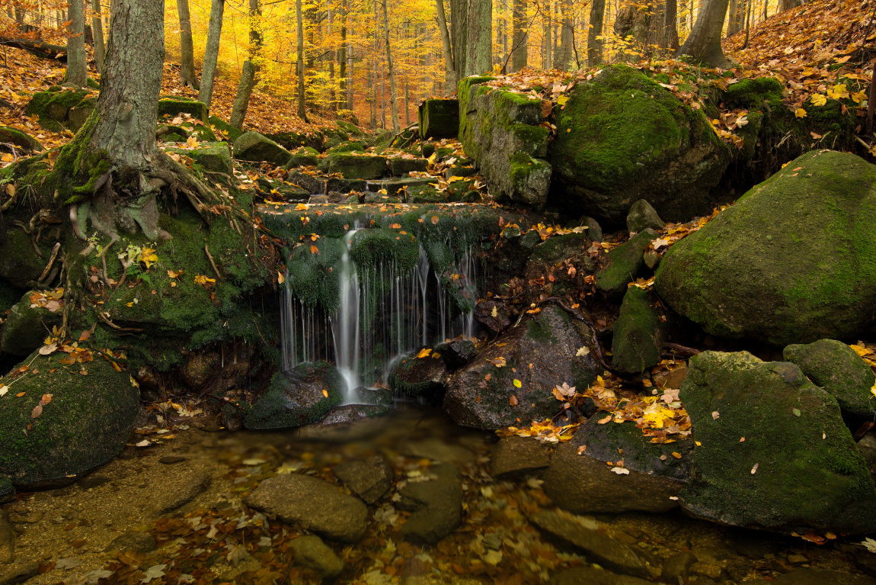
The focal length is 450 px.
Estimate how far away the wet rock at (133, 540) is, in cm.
324.6
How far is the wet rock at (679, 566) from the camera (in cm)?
305.3
